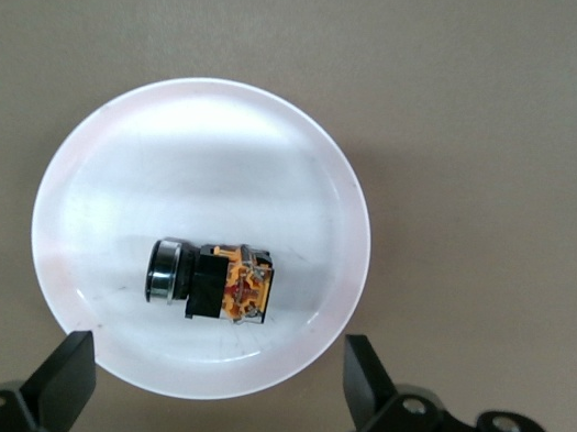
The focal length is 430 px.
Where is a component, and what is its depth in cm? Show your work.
Position in the image: (222, 280)
Opposite edges: (147, 275), (270, 286)
Size in pixels = √((270 − 147)² + (286 − 275)²) = 123 px
True size ≈ 6.5 cm
Distance from the camera = focal length × true size / size in pixels = 430 × 6.5 / 123 = 22.7 cm
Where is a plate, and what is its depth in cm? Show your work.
Position in the image: (202, 161)
Opposite edges: (32, 238), (369, 238)
Size in pixels = 369 − 32 = 337 px
True size ≈ 18.3 cm
Distance from the camera = focal length × true size / size in pixels = 430 × 18.3 / 337 = 23.4 cm
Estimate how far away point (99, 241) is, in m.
0.248
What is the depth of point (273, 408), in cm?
27.3
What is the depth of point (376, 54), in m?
0.230
